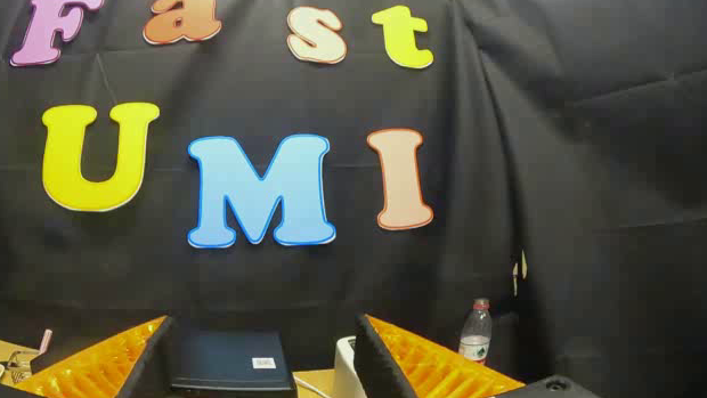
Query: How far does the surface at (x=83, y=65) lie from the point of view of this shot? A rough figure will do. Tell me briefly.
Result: Maybe 79 cm.
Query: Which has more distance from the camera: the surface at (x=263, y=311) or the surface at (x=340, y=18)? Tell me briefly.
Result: The surface at (x=340, y=18), by depth.
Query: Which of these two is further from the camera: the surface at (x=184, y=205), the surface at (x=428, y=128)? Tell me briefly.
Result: The farther one is the surface at (x=428, y=128).
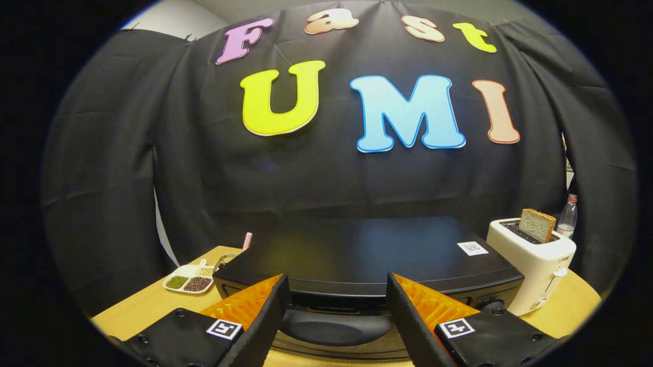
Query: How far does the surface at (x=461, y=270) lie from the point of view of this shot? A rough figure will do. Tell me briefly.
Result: Maybe 14 cm.
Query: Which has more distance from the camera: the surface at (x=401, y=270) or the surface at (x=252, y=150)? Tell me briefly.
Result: The surface at (x=252, y=150), by depth.
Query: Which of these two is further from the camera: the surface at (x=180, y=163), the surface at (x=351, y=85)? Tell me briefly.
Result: The farther one is the surface at (x=180, y=163).
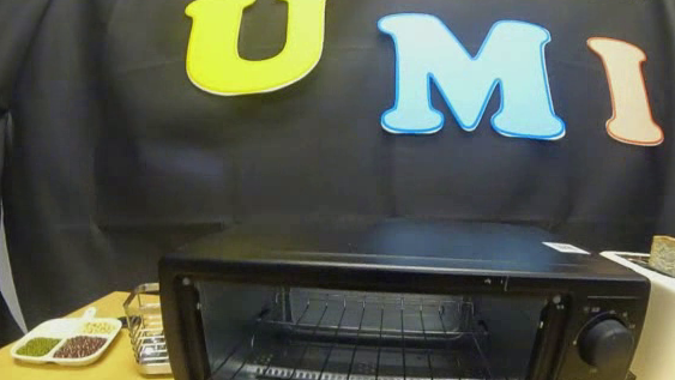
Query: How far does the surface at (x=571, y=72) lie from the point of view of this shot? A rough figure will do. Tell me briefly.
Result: Maybe 68 cm.
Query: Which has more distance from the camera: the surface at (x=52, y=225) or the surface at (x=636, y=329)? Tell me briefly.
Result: The surface at (x=52, y=225), by depth.
